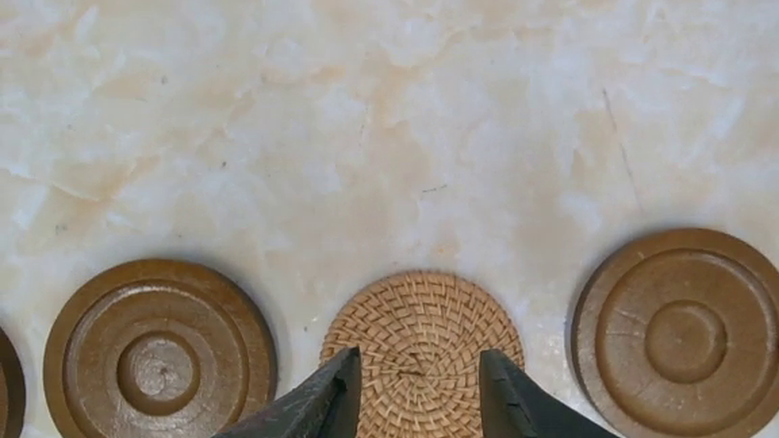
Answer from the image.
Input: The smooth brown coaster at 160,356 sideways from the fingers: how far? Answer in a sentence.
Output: It comes to 127 mm left.
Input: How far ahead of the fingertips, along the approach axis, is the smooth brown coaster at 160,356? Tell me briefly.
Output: 57 mm along the approach axis.
